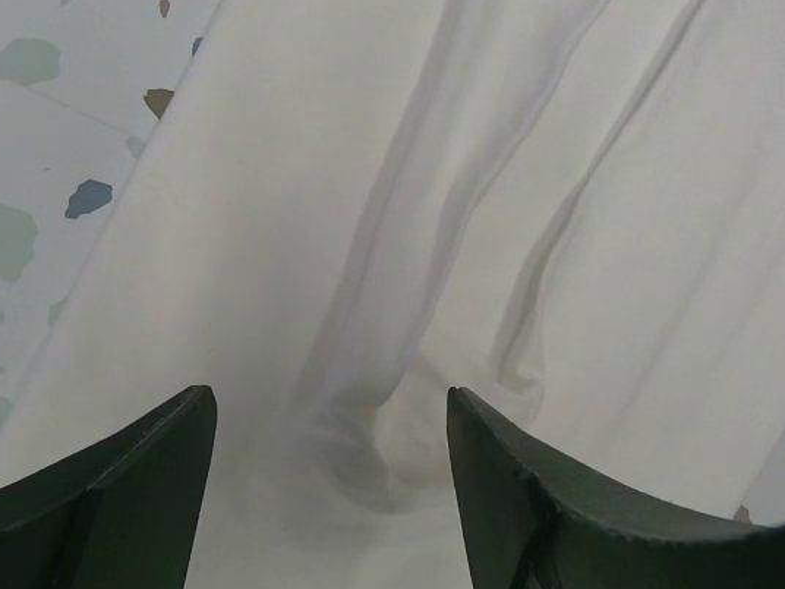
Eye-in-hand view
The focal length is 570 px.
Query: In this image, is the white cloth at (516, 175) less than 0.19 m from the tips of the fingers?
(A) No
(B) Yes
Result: (B)
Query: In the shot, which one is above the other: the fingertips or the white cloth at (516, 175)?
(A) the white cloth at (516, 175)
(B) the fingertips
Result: (A)
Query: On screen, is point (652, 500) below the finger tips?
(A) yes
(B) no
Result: (A)
